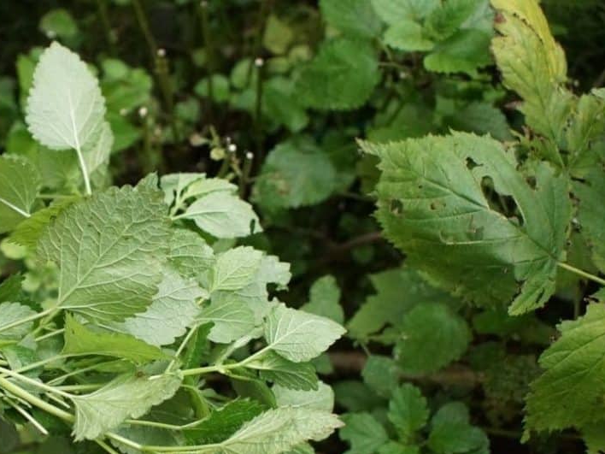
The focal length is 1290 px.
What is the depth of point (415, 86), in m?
0.752
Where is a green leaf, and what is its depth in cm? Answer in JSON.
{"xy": [468, 219], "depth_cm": 62.0}
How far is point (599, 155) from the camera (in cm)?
62.1
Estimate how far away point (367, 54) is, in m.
0.747
